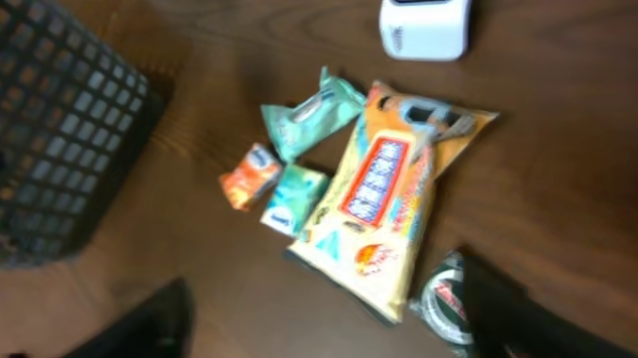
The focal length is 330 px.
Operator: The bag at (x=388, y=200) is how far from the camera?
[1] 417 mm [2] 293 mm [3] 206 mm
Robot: 2
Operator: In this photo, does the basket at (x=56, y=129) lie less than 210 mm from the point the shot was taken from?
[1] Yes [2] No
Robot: 2
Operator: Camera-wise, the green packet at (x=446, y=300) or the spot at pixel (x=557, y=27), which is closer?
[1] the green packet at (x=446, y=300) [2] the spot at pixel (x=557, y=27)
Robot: 1
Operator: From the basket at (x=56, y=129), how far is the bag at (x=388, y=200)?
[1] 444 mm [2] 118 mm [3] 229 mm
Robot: 1
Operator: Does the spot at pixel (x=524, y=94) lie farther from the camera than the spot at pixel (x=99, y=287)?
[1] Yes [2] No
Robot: 2
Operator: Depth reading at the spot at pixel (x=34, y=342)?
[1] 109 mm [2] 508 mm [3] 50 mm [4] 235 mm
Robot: 2
